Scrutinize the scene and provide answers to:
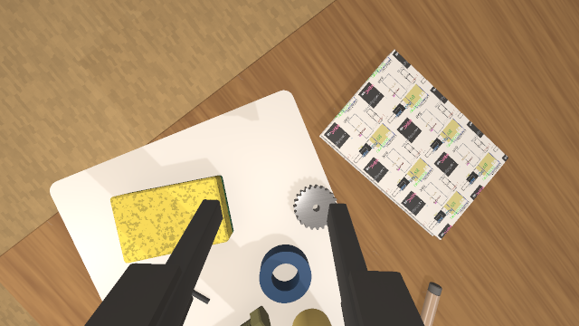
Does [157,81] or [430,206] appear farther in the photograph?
[157,81]

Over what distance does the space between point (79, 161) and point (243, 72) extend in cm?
136.6

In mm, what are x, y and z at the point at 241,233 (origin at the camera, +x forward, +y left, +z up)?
(244, 59, -85)

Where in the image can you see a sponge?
(165, 216)

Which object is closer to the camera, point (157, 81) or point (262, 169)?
point (262, 169)

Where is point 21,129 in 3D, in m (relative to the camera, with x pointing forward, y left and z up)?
(1.056, 1.409, 0.178)

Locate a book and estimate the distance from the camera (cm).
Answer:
(414,145), 24.1 cm

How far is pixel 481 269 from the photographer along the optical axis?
26.5cm

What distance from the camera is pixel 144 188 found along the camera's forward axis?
236 millimetres

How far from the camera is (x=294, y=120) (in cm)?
24.4

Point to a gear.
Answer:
(307, 204)

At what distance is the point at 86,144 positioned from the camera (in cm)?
107.8

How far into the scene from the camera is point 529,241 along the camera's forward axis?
26.8 centimetres

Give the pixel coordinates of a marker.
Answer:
(431, 303)

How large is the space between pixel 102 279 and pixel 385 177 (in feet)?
1.163

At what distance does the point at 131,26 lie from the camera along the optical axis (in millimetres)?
1077

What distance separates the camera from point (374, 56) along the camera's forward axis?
0.249 metres

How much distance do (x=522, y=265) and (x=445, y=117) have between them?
230mm

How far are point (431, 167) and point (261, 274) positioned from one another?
237 mm

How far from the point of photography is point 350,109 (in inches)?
9.25
